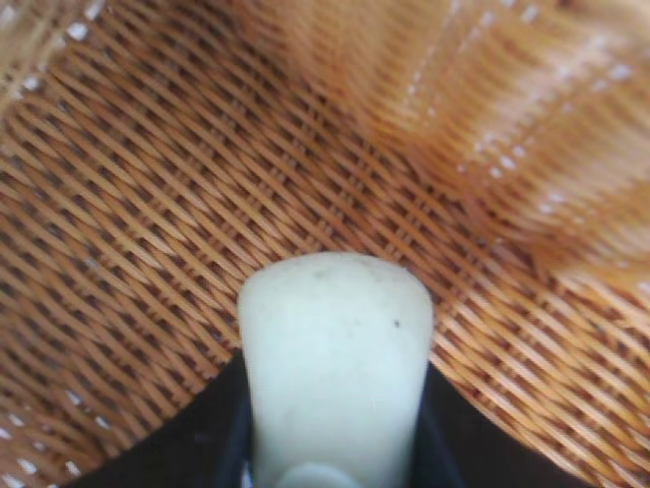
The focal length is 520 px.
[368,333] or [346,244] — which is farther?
[346,244]

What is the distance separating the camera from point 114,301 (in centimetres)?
15.4

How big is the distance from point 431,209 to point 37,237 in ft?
0.386

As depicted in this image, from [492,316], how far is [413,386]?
7.4cm

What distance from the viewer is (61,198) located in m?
0.157

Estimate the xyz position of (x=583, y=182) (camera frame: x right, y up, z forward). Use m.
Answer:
(0.056, 0.011, 0.116)

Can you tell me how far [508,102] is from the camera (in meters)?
0.112

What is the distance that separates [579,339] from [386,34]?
4.07 inches

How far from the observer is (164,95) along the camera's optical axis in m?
0.161

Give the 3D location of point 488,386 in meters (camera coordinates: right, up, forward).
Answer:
(0.046, -0.045, 0.152)

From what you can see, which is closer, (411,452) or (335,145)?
(411,452)

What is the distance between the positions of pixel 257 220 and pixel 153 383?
0.184 feet

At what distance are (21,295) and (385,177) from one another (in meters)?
0.113

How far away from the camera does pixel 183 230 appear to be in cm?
15.7

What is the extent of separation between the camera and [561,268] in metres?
0.151

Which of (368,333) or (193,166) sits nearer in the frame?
(368,333)

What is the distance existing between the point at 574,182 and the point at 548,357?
0.060m

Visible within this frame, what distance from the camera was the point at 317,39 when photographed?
5.57 inches

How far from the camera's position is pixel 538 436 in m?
0.151

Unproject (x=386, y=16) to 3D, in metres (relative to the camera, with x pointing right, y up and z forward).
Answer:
(0.013, 0.048, 0.117)

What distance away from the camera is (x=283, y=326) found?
8.2 cm
